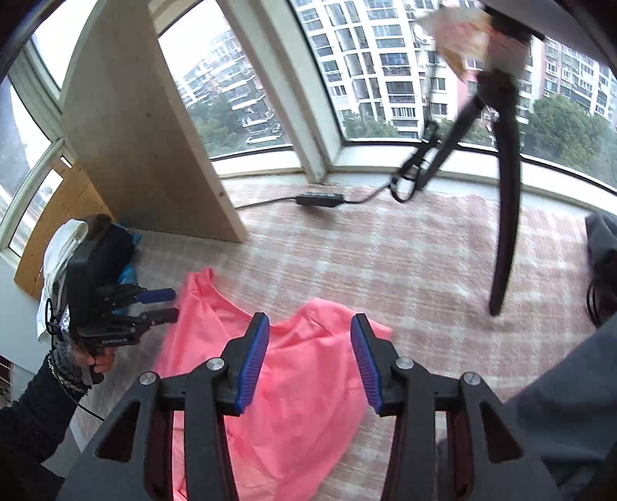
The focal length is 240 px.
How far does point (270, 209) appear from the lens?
33.7cm

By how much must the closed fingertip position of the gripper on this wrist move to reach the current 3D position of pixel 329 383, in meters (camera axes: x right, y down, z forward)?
(0.016, 0.068, 0.048)

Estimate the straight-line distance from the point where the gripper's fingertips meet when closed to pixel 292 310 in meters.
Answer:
0.117

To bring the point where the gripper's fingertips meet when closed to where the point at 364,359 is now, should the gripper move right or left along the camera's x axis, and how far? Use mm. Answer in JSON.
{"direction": "right", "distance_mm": 21}

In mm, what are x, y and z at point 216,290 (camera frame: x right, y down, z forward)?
(-110, 40, 269)

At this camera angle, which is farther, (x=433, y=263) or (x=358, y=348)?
(x=433, y=263)

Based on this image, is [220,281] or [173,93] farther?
[220,281]

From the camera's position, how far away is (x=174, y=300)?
30.7cm

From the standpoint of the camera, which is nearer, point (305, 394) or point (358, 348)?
point (358, 348)

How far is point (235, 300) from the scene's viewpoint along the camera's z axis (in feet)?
0.900

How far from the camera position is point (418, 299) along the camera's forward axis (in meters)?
0.203

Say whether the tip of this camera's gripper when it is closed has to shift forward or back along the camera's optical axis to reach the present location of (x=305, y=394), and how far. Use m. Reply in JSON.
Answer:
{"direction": "forward", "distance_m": 0.046}

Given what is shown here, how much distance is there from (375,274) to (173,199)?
29.5cm

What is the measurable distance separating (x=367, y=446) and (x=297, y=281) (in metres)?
0.184

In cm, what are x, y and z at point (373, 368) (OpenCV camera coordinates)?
(2.3, 3.9, 7.5)

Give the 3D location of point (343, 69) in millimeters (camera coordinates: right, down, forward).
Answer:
(40, -222, 216)

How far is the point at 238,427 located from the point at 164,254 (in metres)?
0.333

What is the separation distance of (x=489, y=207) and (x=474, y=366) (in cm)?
18.1

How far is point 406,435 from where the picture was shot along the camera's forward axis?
44 mm

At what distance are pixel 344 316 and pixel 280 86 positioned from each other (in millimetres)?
248

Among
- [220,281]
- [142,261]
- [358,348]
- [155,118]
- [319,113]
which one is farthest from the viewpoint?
[142,261]

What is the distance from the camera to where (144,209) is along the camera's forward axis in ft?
1.237

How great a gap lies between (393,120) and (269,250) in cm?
23.6

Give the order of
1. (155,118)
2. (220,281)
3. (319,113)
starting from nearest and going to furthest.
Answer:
1. (155,118)
2. (319,113)
3. (220,281)

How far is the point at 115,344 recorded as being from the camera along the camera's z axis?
192mm

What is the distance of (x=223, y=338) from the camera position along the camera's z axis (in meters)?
0.245

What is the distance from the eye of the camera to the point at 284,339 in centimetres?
21.4
